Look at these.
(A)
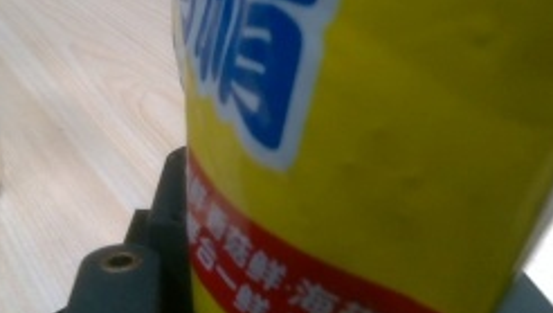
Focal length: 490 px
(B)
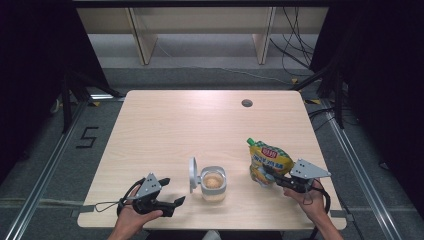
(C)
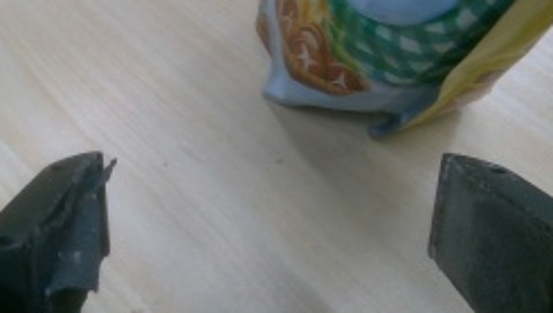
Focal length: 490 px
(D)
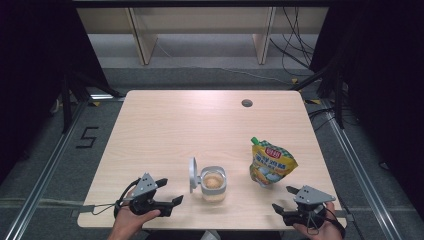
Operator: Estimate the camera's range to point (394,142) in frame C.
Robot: 16.8 cm.
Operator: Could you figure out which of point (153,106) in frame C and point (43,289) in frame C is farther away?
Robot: Point (153,106) in frame C.
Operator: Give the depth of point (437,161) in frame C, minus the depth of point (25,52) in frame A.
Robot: -16.0 cm.
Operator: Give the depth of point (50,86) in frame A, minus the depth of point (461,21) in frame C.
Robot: 19.4 cm.
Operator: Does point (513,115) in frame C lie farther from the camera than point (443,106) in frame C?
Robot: Yes.
